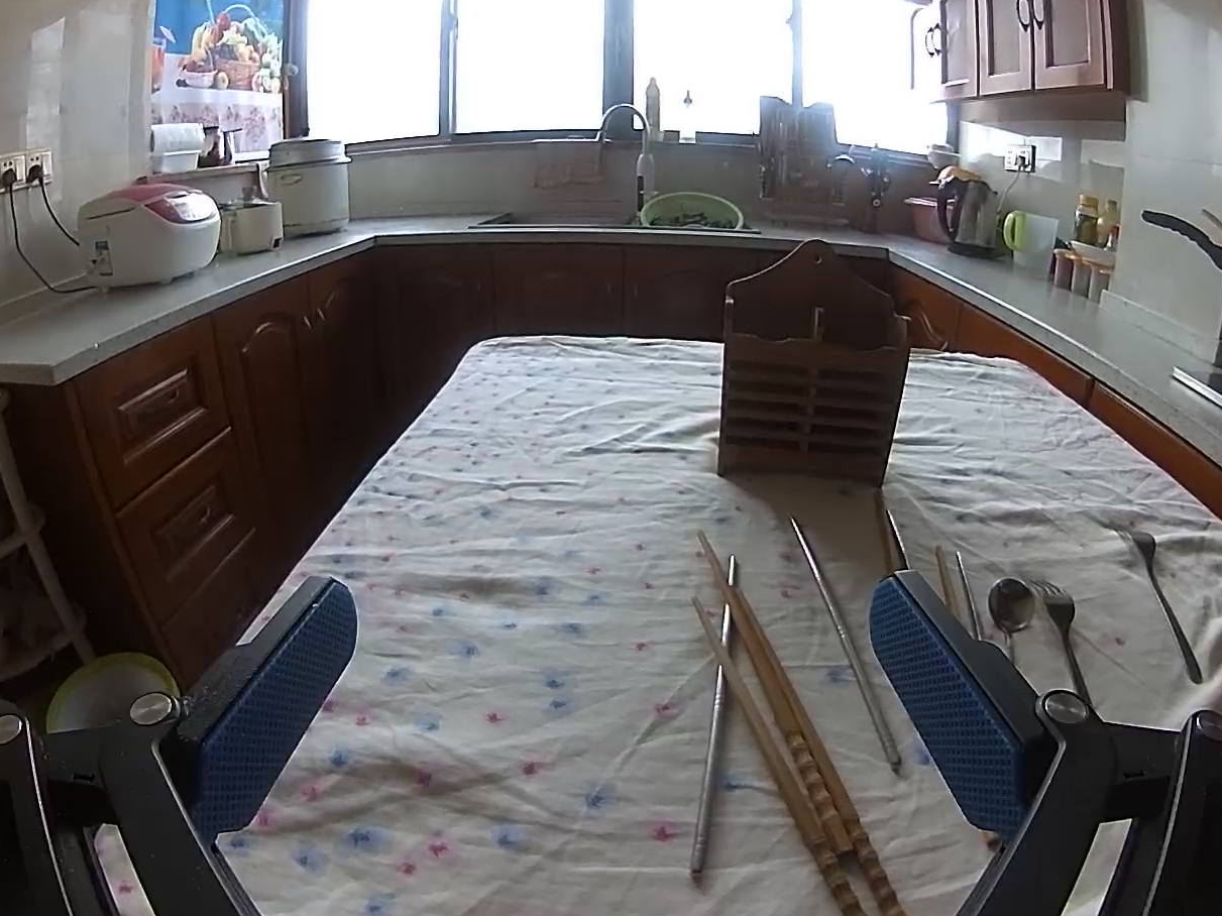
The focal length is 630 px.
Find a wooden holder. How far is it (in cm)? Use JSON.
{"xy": [815, 348], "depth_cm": 45.1}
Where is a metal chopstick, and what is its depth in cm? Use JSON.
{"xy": [871, 703], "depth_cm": 26.8}
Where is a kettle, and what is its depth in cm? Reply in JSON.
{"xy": [967, 207], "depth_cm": 152.2}
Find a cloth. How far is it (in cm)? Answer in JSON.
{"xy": [467, 853], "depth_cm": 19.5}
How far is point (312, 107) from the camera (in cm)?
222.2
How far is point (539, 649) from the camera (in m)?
0.315
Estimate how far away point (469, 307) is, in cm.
169.9
